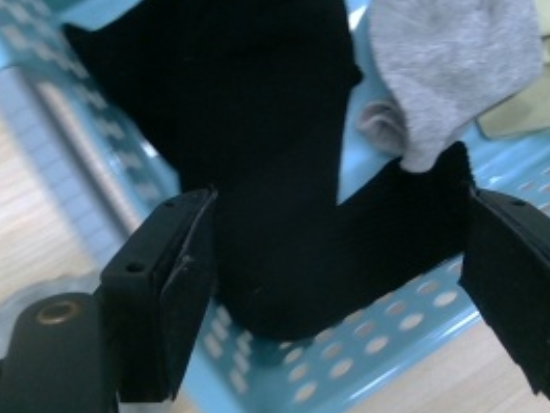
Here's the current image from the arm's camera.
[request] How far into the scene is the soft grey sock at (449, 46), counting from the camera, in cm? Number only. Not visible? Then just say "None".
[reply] 18.9
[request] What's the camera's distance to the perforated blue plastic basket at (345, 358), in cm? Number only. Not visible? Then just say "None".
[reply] 16.4
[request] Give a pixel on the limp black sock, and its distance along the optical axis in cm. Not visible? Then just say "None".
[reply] (272, 131), 21.3 cm
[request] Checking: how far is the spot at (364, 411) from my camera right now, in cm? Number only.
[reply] 23.3
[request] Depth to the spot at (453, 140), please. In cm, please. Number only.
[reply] 21.6
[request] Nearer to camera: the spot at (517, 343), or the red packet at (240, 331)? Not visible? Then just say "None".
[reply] None
